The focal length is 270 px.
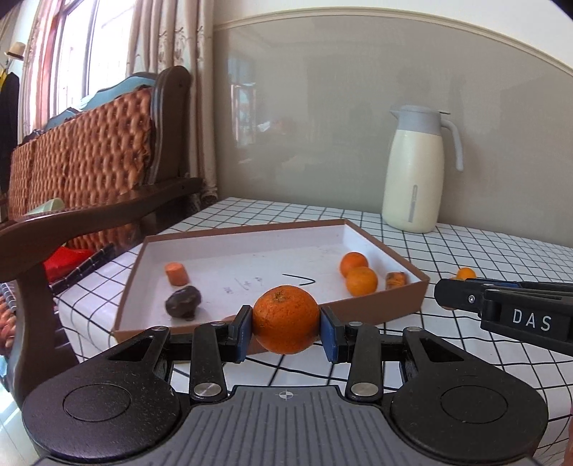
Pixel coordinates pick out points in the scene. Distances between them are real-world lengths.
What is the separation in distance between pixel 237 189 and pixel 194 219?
0.786ft

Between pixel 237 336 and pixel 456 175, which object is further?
pixel 456 175

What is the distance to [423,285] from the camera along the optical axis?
10.79 inches

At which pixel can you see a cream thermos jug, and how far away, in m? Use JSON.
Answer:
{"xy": [417, 172], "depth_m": 0.483}

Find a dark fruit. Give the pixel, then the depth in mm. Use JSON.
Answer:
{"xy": [183, 301], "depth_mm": 258}

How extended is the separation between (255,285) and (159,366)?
10.54 inches

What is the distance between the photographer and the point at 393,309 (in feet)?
0.892

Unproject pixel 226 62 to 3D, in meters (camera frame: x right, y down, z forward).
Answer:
(-0.175, -0.544, 0.638)

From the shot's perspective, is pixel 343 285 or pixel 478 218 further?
pixel 478 218

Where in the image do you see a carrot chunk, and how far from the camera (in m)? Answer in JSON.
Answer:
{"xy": [176, 273], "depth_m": 0.323}

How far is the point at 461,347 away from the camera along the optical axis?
0.229 m

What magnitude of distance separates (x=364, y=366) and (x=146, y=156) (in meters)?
0.709

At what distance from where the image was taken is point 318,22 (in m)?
0.522

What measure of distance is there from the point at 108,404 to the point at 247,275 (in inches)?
12.44

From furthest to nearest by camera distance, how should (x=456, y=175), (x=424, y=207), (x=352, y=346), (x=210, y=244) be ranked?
(x=456, y=175)
(x=424, y=207)
(x=210, y=244)
(x=352, y=346)

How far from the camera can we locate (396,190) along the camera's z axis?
0.521 m

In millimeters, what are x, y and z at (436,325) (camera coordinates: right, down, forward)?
(173, 90, 267)

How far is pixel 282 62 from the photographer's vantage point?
59.9cm

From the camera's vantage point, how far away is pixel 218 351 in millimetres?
81

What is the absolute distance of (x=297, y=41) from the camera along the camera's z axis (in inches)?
22.10

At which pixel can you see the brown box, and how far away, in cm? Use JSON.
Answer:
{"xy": [376, 309], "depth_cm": 26.2}
